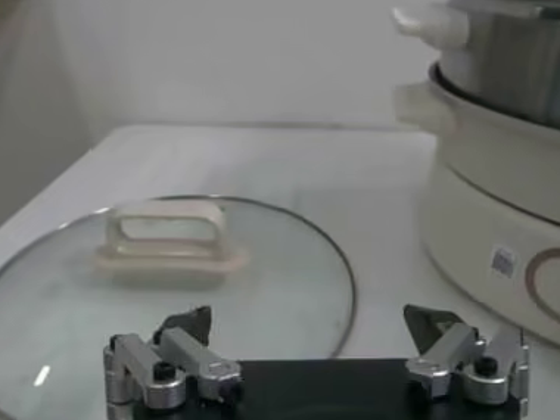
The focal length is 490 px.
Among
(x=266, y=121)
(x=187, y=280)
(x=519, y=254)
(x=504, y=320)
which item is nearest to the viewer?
(x=519, y=254)

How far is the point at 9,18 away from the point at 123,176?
12.19 inches

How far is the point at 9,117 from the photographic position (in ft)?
2.395

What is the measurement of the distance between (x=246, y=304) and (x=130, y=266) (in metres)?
0.091

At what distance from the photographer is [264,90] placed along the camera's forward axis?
68.9 centimetres

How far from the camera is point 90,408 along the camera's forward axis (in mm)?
284

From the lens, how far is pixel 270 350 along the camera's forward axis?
0.323 m

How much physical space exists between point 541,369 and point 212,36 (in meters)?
0.552

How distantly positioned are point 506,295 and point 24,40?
2.254ft

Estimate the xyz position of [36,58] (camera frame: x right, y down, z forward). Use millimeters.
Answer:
(-348, -216, 686)

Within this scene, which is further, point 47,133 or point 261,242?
point 47,133

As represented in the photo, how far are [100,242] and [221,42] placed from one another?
35.4 cm

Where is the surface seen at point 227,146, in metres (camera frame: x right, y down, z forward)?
(-0.070, -0.085, 0.646)

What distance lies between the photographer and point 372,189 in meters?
0.535

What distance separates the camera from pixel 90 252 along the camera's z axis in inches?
16.54

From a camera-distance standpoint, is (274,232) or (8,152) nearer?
(274,232)

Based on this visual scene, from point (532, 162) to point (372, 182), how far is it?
273 millimetres

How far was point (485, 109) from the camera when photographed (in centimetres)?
29.4

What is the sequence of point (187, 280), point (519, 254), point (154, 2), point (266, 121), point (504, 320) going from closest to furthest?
point (519, 254)
point (504, 320)
point (187, 280)
point (154, 2)
point (266, 121)

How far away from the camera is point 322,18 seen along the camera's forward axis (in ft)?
2.092

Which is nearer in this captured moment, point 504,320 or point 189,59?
point 504,320

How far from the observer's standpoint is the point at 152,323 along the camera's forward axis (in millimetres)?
345

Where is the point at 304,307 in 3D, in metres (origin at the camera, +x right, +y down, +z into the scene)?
(0.018, 0.071, 0.359)
